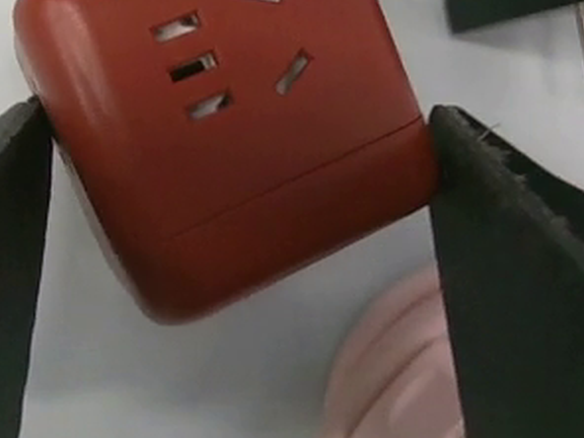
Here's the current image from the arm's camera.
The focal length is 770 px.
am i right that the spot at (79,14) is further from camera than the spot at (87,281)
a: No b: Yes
a
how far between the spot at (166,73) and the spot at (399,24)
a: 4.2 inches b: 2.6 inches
a
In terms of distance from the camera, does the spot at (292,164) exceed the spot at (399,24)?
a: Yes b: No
b
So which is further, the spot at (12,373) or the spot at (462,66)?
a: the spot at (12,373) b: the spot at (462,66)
b
